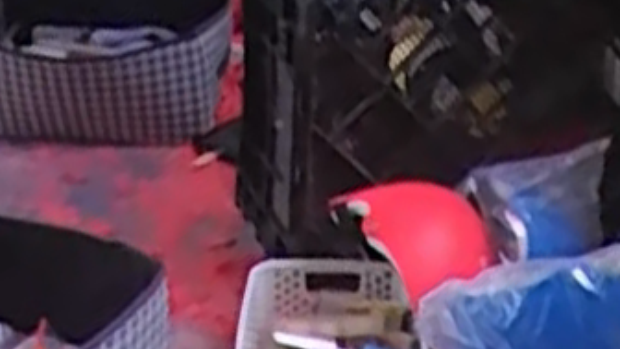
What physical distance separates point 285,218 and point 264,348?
20.1cm

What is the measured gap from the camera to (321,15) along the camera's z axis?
4.545 feet

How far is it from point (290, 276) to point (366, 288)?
0.089 meters

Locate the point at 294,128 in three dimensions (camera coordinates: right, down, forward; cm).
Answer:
(-1.8, -5.2, 144.3)

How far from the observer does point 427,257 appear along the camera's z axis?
135.2 cm

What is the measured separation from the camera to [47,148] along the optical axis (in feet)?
6.080

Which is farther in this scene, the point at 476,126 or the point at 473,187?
the point at 476,126

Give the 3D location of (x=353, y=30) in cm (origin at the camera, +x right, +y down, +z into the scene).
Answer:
(4.8, -16.1, 143.6)

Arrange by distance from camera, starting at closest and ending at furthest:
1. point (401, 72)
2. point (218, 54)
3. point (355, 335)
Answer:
point (355, 335), point (401, 72), point (218, 54)

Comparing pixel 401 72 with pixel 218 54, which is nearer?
pixel 401 72

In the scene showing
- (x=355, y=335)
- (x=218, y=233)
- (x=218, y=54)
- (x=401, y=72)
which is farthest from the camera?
(x=218, y=54)

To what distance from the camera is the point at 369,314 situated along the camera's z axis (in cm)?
139.2

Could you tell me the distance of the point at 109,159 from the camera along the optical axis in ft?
6.199

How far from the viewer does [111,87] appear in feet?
5.936

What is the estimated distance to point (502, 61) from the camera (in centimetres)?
163.9

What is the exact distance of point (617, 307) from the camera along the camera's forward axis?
105.8 centimetres

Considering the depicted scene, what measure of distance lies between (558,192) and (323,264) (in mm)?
277

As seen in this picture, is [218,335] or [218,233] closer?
[218,335]

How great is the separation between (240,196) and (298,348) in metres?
0.410

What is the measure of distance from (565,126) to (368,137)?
359 mm

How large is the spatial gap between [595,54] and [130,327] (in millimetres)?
834

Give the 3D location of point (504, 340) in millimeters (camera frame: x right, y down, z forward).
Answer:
(162, 139, 1074)

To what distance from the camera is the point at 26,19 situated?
2025mm
